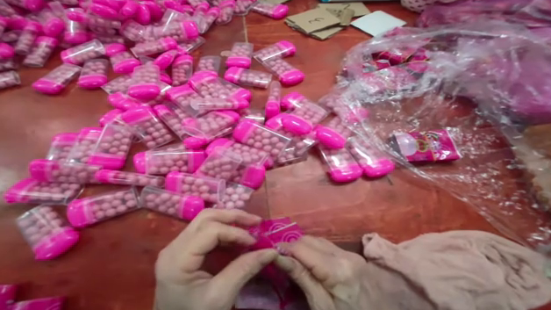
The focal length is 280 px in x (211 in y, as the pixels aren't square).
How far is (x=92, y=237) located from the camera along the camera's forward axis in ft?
1.022

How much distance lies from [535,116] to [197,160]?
38.3cm

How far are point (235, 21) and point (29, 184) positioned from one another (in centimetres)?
46.4

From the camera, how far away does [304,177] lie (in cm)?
34.9

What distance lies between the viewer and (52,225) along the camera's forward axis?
304 mm

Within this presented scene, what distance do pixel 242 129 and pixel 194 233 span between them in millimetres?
171

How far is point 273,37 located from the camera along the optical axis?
470 mm

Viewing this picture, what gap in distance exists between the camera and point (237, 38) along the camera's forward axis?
1.517 feet

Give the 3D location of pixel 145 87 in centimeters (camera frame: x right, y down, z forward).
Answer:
(-17.0, -11.6, 34.4)

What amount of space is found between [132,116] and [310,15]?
404 mm

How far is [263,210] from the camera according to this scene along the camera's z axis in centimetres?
32.8

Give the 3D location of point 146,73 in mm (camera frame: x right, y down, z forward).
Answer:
(-178, -149, 358)

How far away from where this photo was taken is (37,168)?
29.9cm

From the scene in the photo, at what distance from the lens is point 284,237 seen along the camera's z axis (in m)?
0.308

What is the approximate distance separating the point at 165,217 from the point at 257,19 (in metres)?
0.473

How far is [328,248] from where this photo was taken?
251 mm

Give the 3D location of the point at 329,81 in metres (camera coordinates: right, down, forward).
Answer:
(0.085, -0.155, 0.422)

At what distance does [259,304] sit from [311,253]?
10.3 centimetres
